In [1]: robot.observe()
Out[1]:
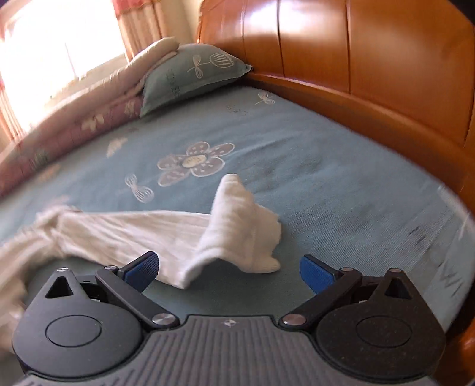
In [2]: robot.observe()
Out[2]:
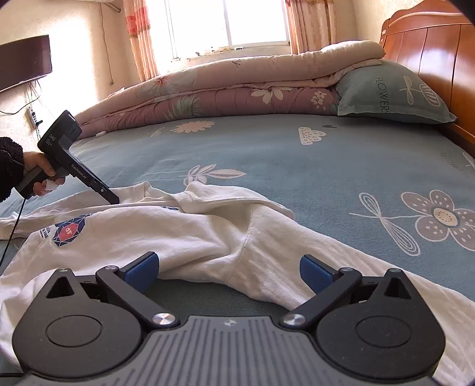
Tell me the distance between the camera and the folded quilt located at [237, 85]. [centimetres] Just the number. 76.3
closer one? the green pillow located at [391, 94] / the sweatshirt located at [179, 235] sweatshirt
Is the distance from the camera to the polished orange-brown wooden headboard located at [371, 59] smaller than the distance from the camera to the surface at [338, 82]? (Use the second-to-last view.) yes
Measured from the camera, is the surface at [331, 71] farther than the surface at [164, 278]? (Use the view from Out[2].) yes
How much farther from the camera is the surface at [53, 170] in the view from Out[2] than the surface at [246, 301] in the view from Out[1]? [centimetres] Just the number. 12.1
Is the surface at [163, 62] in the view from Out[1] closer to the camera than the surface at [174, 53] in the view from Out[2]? yes
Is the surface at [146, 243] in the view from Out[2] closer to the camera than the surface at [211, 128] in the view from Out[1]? yes
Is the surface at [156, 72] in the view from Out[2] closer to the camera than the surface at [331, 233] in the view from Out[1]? no
